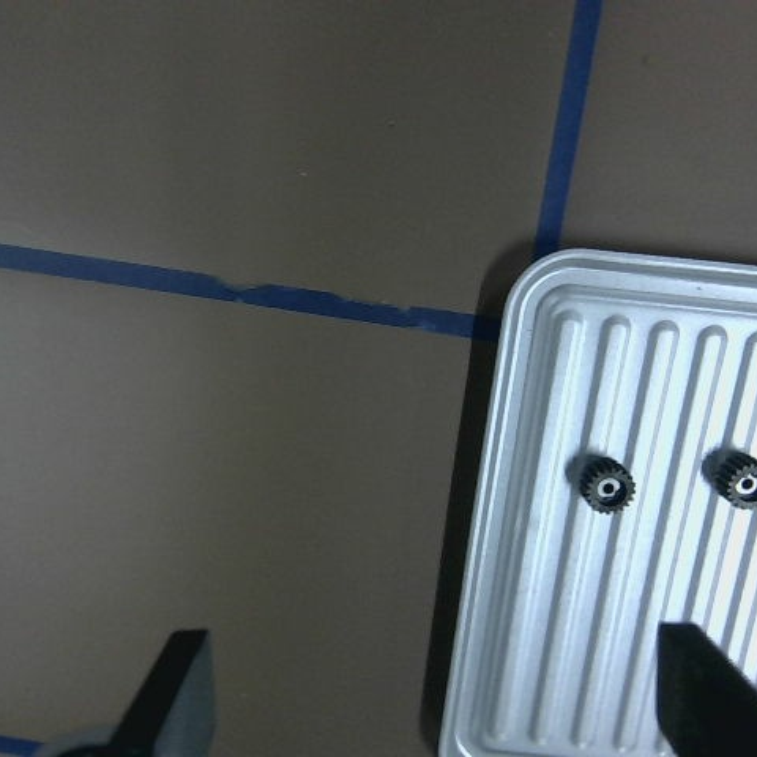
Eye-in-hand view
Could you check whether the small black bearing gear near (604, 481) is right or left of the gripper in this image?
Right.

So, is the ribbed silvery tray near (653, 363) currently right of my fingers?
Yes.

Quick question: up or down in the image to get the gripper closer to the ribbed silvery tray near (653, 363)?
Up.

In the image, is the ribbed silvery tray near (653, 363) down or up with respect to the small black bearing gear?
Up.

